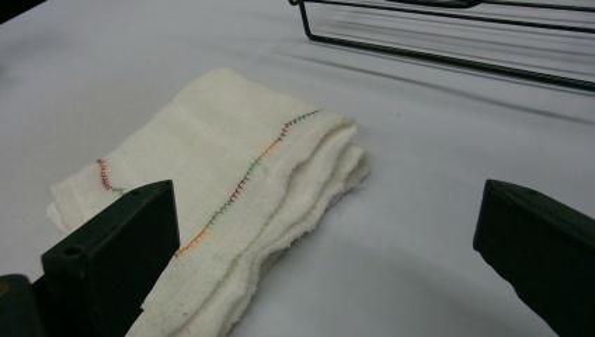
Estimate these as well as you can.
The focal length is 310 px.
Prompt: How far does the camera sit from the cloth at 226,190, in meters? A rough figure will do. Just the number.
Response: 0.17

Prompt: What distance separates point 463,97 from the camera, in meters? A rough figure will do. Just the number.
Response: 0.18

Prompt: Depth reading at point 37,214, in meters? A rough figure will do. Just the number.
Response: 0.20

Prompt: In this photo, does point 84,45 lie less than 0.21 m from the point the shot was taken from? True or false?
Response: false

